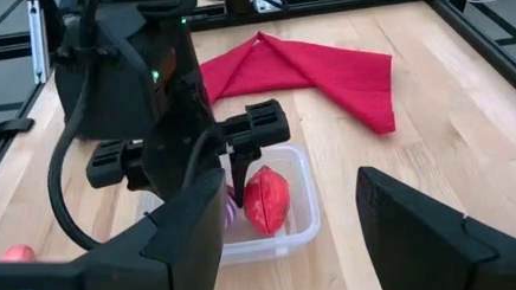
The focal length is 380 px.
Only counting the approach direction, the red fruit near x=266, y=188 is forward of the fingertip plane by 23.6 centimeters.
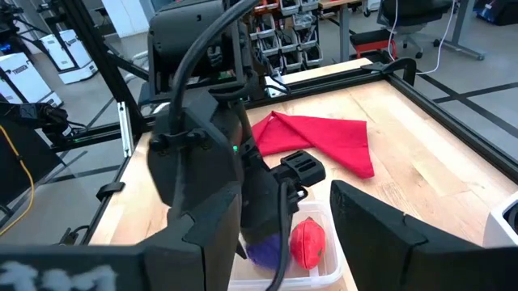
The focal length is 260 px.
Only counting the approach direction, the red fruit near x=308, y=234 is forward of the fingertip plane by 18.8 centimeters.
